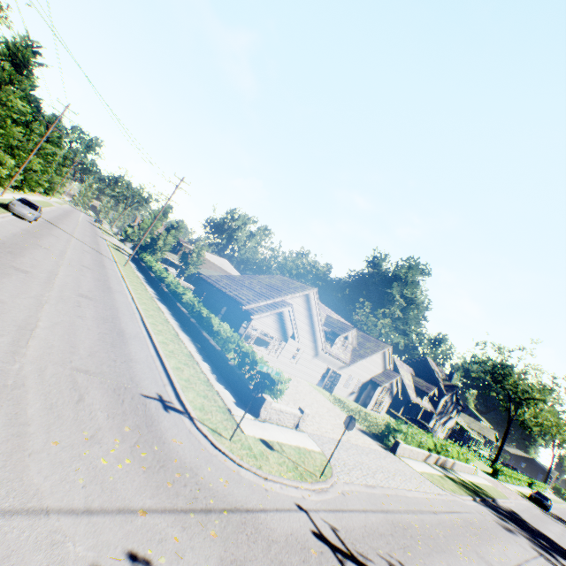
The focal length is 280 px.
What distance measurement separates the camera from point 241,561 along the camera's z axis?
5062 millimetres

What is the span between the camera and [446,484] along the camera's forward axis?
62.8ft

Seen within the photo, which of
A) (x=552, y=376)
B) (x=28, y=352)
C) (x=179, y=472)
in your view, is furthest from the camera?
(x=552, y=376)

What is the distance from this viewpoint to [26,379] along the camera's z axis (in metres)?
6.33

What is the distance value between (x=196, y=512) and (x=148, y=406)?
349 centimetres

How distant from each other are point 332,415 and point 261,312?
29.2 feet

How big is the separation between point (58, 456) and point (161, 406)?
11.7ft

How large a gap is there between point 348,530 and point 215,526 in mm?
4540

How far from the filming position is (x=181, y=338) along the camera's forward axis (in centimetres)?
1652

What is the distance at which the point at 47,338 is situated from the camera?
8.48 m

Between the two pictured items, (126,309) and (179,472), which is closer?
(179,472)

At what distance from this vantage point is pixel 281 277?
2836 cm

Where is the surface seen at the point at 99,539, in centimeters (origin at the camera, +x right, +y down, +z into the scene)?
(-266, 371, 411)

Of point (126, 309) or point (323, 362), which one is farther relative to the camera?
point (323, 362)

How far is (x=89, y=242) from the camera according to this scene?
34281 mm

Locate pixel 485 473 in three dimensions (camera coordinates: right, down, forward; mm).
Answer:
(27157, 25612, 38031)

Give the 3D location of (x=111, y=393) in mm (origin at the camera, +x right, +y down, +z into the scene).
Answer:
(-4658, 2997, 7703)

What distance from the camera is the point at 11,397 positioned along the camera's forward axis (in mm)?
5637

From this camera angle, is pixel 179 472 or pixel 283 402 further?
pixel 283 402

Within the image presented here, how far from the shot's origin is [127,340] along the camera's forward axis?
11.8 meters

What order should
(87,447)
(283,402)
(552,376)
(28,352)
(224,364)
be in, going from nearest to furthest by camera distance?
(87,447) < (28,352) < (224,364) < (283,402) < (552,376)

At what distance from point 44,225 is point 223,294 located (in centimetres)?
1947

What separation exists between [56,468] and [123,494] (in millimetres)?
1198
